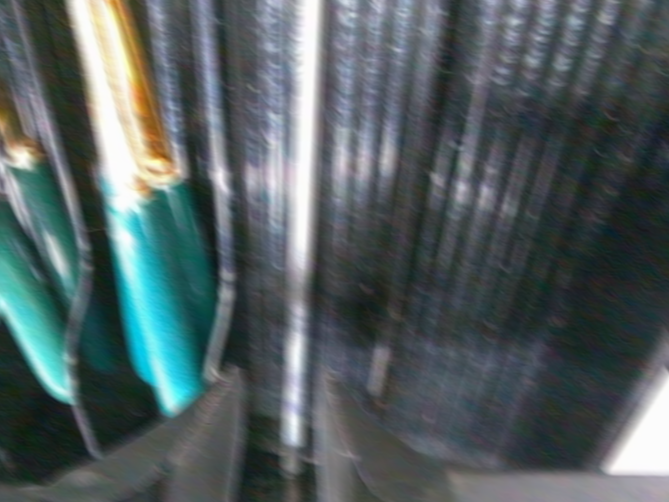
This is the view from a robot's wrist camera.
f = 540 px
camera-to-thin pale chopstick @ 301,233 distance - 0.134 m
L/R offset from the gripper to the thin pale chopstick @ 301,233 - right: 0.006 m
